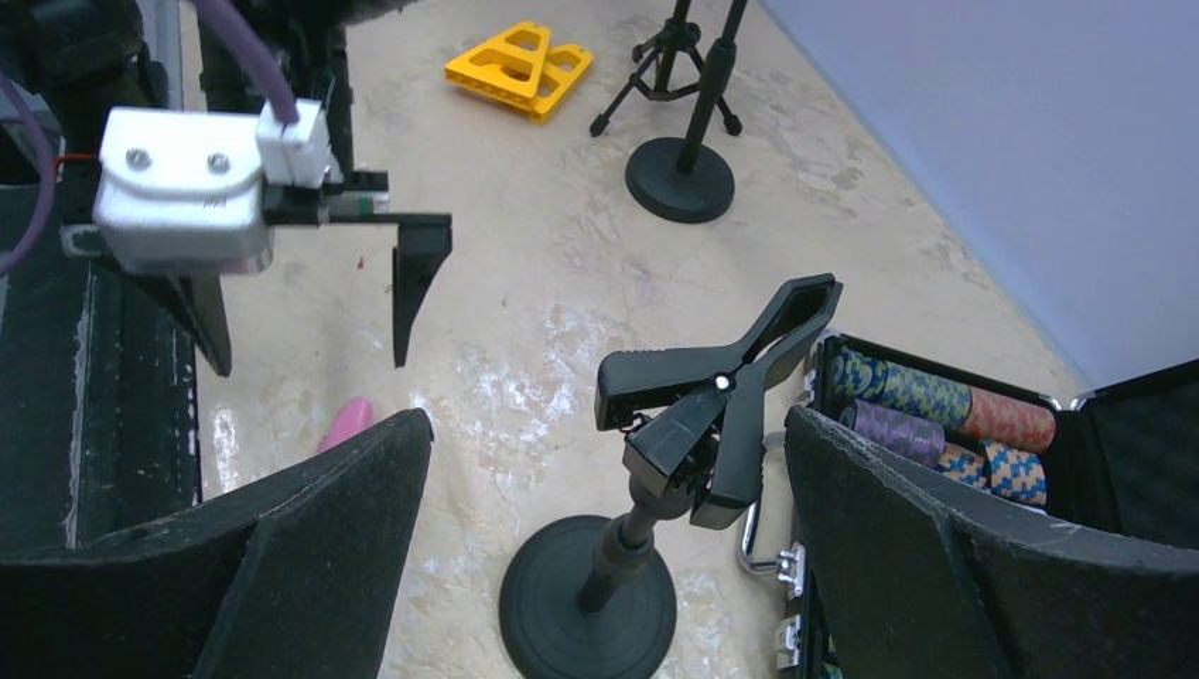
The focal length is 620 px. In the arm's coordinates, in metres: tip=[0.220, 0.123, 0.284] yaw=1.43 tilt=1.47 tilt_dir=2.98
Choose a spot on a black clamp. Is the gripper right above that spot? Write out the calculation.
Black clamp: pixel (693, 446)
Going straight down, the gripper lands at: (532, 670)
Error right in the picture ≈ 0.023 m
Error up in the picture ≈ 0.005 m
Picture right, in the arm's axes = (cos(yaw), sin(yaw)) = (cos(1.43), sin(1.43)) = (0.140, 0.990)
Picture up, in the arm's axes = (-sin(yaw), cos(yaw)) = (-0.990, 0.140)
Move = error right * picture right + error up * picture up = 0.023 * (0.140, 0.990) + 0.005 * (-0.990, 0.140) = (-0.002, 0.023) m
Target = tip + move = (0.220, 0.123) + (-0.002, 0.023) = (0.218, 0.146) m
Length of the move = sqrt((-0.002)^2 + 0.023^2) = 0.023 m
Lined up (within 0.02 m)? 0.023 >= 0.02, so no
